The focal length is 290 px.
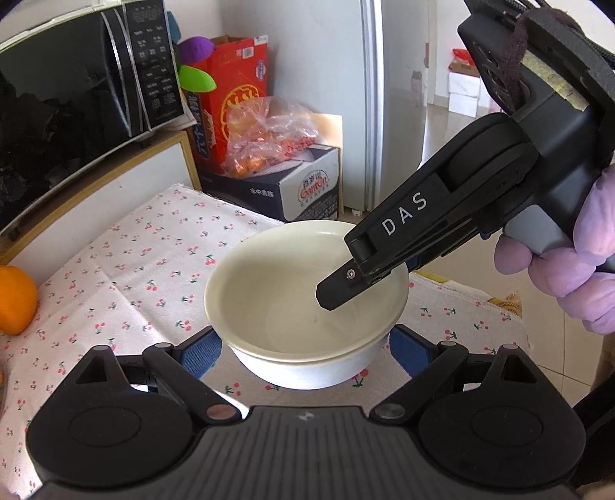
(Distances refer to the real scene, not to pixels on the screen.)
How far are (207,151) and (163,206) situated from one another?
0.33m

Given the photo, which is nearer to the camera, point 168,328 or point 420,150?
point 168,328

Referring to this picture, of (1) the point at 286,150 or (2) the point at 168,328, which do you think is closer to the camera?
(2) the point at 168,328

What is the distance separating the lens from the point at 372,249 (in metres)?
0.11

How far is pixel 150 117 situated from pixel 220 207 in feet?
0.66

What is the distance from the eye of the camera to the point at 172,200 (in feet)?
1.42

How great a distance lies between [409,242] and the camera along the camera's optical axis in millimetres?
96

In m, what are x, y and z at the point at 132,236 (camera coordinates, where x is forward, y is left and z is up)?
(0.378, 0.263, 0.037)

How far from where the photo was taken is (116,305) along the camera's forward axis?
10.82 inches

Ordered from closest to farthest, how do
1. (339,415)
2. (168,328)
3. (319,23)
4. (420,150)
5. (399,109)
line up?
(339,415) < (168,328) < (319,23) < (399,109) < (420,150)

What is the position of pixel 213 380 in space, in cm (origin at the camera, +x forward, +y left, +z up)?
(21.0, 7.5, -9.7)

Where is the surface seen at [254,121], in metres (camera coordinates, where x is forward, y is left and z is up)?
(0.615, 0.120, 0.331)

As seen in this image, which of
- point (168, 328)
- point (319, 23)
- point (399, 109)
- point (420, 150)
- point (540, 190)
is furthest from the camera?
point (420, 150)

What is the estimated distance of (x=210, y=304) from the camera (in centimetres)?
14.5

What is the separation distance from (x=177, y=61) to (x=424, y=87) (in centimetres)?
91.7

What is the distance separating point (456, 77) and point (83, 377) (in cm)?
270.2

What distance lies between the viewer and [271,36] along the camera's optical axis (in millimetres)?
617

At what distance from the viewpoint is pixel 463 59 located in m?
1.66

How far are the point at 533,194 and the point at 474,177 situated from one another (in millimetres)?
50

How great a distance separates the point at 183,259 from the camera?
0.33 meters

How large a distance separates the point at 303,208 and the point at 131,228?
0.43 metres

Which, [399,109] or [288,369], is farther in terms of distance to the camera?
[399,109]

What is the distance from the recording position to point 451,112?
1.99 m
